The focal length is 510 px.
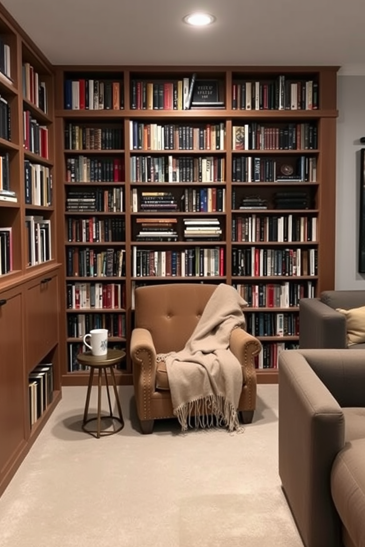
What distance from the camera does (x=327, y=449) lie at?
6.13 ft

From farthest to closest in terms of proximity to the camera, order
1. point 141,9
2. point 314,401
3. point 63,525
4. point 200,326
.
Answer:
point 200,326, point 141,9, point 63,525, point 314,401

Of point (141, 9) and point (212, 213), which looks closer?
point (141, 9)

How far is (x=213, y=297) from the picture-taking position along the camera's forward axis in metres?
3.65

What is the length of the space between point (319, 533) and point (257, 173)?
2.73 meters

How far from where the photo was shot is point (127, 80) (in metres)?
3.81

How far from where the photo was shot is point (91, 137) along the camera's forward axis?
3979 mm

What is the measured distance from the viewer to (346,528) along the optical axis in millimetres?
1728

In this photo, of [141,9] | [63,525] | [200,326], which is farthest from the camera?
[200,326]

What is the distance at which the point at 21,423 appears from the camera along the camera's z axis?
286cm

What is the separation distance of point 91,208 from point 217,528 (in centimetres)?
258

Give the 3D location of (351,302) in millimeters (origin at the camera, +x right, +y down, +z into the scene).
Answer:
(1280, 215, 3819)

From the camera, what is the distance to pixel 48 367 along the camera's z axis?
11.7ft

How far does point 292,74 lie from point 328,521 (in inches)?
127

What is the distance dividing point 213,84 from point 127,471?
113 inches

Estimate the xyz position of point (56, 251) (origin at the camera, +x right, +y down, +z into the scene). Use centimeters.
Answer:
(-99, -17, 397)

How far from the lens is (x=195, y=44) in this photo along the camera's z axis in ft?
10.8

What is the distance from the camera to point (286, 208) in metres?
4.05

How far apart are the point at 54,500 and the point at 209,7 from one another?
2642 millimetres

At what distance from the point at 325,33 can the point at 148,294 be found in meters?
2.09

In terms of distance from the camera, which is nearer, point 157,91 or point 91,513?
point 91,513

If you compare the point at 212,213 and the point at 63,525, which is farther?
the point at 212,213

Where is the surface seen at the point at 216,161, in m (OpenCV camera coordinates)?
(0.27, -0.90, 4.02)
